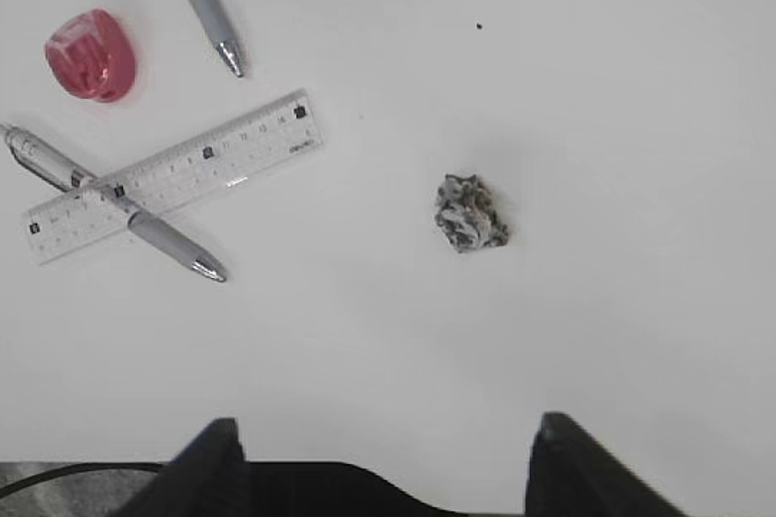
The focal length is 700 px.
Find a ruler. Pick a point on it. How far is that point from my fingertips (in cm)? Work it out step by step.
Where the fingertips would meet: pixel (382, 435), depth ~ 12.1 cm
Ruler: pixel (274, 135), depth ~ 33.7 cm
Ahead = object depth - fingertip depth = 33.7 - 12.1 = 21.6 cm
Right of the fingertips ~ -5.4 cm
Down from the fingertips ~ -9.9 cm
Straight-line distance = sqrt(ahead**2 + right**2 + down**2) = sqrt(21.6**2 + (-5.4)**2 + (-9.9)**2) = 24.4 cm
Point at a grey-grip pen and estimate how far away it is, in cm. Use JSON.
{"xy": [206, 13], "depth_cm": 33.1}
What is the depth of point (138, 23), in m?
0.351
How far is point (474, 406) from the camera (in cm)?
33.0
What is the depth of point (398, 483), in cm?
34.3
